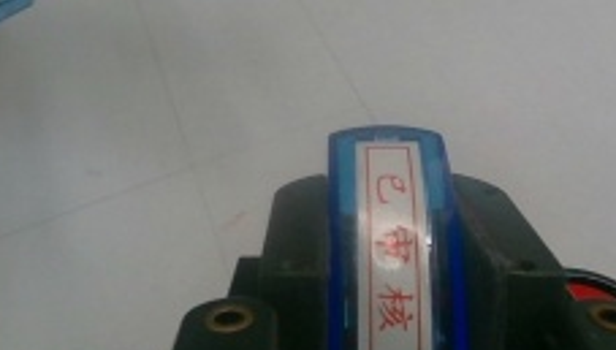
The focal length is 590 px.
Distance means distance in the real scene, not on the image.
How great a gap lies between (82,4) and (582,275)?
343 mm

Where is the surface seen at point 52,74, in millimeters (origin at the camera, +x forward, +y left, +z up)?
(355, 150, 59)

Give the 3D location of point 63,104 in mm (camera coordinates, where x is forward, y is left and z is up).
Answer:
(337, 136, 39)

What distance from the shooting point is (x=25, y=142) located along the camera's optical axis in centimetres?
32.3

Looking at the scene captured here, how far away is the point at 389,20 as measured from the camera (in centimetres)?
34.4

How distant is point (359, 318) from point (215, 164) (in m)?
0.218

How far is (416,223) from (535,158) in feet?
0.659

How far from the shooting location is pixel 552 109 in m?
0.285

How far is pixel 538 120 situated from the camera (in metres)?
0.283

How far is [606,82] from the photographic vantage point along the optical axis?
11.46 inches

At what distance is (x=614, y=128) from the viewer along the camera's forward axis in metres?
0.273

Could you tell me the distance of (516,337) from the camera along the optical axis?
0.074 m

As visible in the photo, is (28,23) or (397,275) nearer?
(397,275)

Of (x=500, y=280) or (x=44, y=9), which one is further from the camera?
(x=44, y=9)

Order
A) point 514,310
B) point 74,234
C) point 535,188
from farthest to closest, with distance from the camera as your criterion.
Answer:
point 74,234
point 535,188
point 514,310

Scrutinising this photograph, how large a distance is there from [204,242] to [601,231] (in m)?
0.171

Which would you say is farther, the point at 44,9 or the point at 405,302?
the point at 44,9

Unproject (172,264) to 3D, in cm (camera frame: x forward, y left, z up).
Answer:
(26.2, 5.9, -4.0)

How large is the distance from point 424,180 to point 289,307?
0.103ft

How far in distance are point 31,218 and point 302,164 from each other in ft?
0.438

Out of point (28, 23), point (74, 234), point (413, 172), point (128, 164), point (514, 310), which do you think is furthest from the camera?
point (28, 23)

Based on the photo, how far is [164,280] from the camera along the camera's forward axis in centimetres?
25.7

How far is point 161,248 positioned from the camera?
0.879 ft
